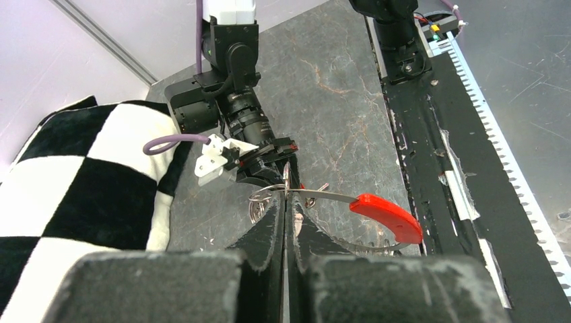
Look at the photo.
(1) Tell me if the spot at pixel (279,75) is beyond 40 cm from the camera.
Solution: yes
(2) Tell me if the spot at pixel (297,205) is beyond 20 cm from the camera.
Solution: no
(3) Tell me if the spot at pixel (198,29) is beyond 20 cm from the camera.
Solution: yes
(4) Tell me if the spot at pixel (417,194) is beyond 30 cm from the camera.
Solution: yes
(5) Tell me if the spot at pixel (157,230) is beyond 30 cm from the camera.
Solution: yes
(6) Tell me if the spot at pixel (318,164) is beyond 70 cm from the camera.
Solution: no
